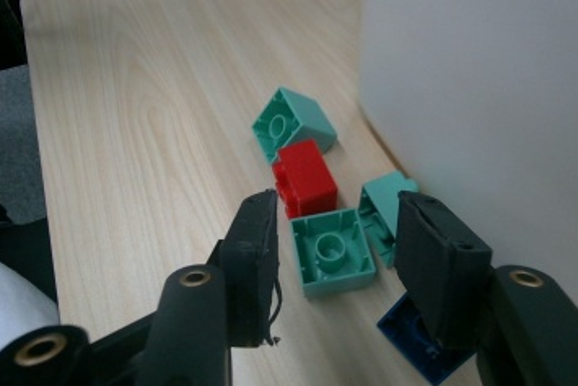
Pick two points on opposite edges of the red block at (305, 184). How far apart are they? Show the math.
Actual size: about 3.4 cm
Edge pixels: (291, 145), (316, 213)
Size in pixels = sqrt((316 - 291)^2 + (213 - 145)^2) = 72 px
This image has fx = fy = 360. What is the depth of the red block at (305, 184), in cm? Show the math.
Depth = focal length * actual size / size in pixels = 360 * 3.4 / 72 = 17.0 cm
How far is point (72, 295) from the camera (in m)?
0.168
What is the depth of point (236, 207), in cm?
19.0
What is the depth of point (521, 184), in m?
0.110
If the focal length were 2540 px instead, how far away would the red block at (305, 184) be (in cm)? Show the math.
Depth = focal length * actual size / size in pixels = 2540 * 3.4 / 72 = 119.9 cm
